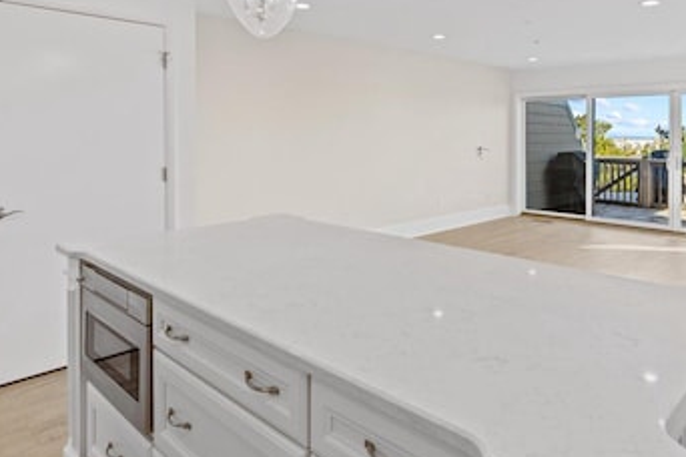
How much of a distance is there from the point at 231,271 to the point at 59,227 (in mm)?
1940

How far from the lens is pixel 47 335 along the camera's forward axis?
3.31 metres

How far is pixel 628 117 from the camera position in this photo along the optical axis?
6.19 metres

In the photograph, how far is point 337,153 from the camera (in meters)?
5.43

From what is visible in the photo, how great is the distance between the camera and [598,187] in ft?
22.4

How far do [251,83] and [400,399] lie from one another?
14.0 feet

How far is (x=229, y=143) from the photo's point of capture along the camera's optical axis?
4.67 meters

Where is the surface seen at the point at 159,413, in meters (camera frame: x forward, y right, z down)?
(1.68, -0.50, 0.52)

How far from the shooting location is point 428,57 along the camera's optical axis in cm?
605

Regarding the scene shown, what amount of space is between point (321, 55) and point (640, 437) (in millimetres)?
4935

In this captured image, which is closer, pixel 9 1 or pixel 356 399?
pixel 356 399

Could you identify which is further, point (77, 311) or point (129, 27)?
point (129, 27)

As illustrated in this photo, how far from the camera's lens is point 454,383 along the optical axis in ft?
2.92

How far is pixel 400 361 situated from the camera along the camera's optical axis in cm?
99

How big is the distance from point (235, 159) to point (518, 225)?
161 inches

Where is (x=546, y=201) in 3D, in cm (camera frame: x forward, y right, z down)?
(751, 330, -43)

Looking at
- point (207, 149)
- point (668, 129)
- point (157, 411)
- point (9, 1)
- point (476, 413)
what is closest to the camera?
point (476, 413)

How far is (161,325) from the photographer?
1624mm

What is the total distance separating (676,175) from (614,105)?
1304mm

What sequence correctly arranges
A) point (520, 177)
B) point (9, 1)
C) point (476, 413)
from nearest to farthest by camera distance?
point (476, 413) → point (9, 1) → point (520, 177)

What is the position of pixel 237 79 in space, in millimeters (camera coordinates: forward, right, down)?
(4592, -892, -1370)

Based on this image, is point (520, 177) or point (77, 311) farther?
point (520, 177)

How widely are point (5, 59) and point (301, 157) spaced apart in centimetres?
264
